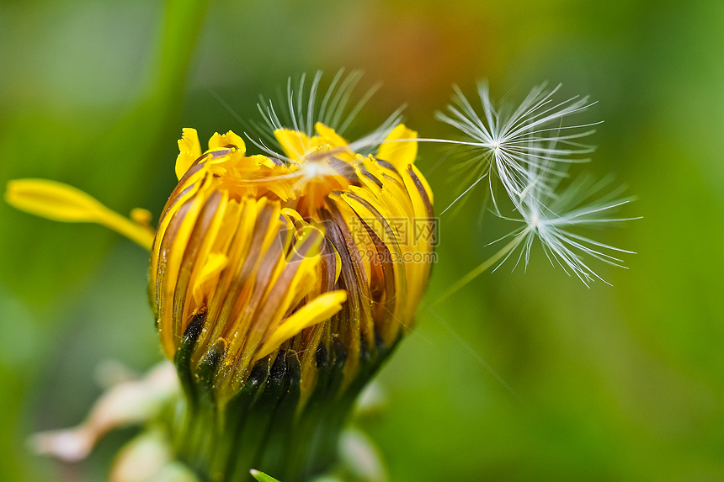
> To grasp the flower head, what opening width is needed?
0.5 inches
